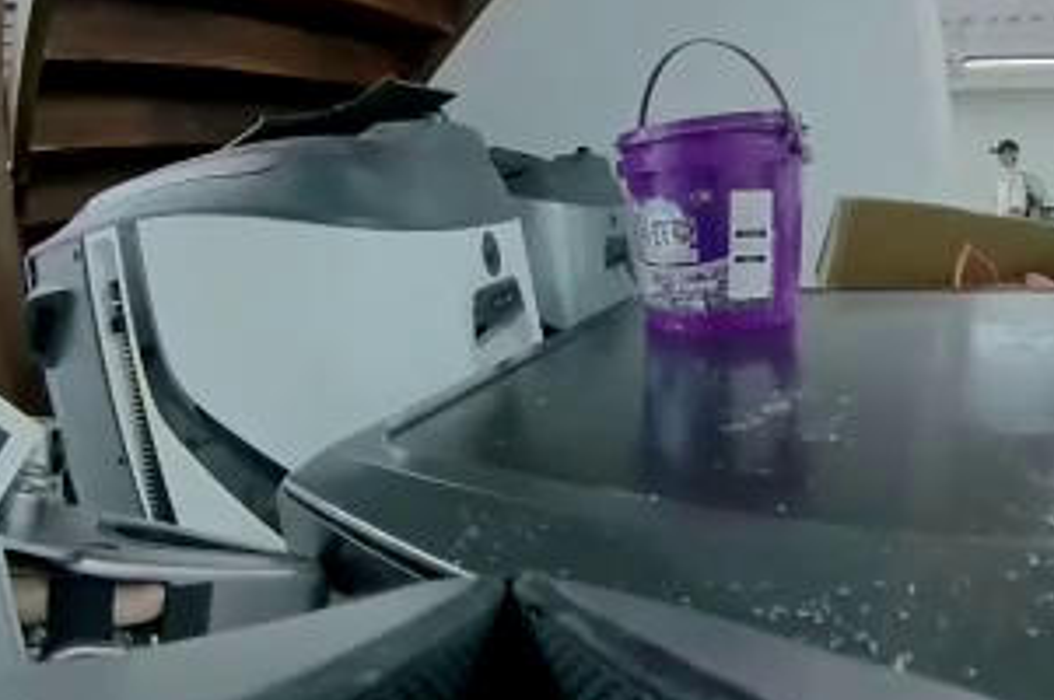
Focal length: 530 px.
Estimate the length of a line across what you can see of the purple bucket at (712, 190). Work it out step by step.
Physical span ~ 13.7 cm
Edge pixels: (631, 199), (801, 174)
Span in pixels = sqrt((801 - 631)**2 + (199 - 174)**2) = 172 px
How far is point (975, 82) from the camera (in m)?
4.238
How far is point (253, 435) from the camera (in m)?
0.476
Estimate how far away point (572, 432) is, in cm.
23.9
